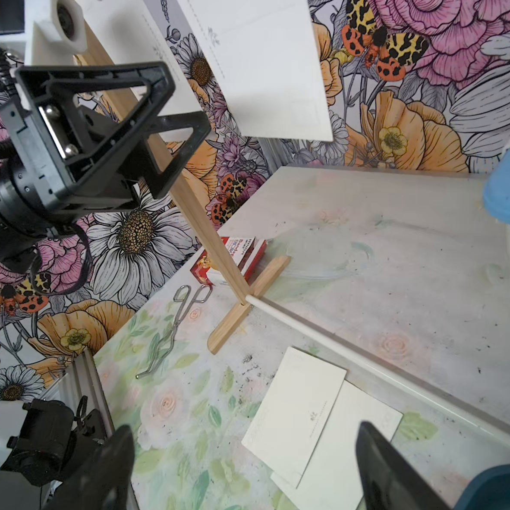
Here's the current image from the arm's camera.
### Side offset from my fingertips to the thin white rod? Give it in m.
0.097 m right to line up with the thin white rod.

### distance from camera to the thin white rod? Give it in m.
0.417 m.

